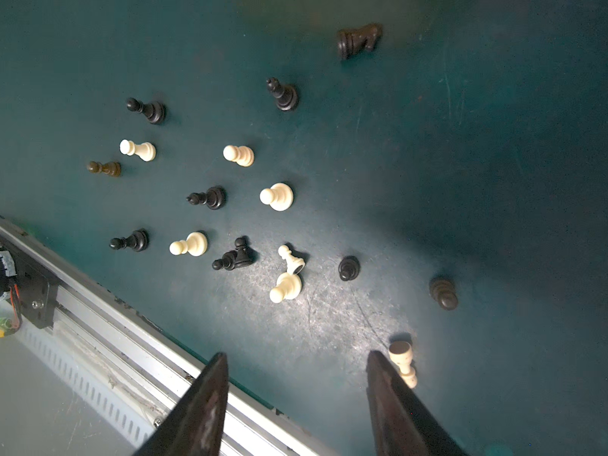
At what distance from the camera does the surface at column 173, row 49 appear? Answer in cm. Depth: 24.2 cm.
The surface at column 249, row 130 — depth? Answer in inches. Roughly 8.8 in from the viewpoint.
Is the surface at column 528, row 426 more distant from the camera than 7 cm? yes
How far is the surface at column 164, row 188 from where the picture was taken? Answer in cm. Its depth is about 25.6 cm.
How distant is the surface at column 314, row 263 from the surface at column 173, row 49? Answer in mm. 237 mm or so.
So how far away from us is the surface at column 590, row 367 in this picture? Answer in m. About 0.168 m from the camera.
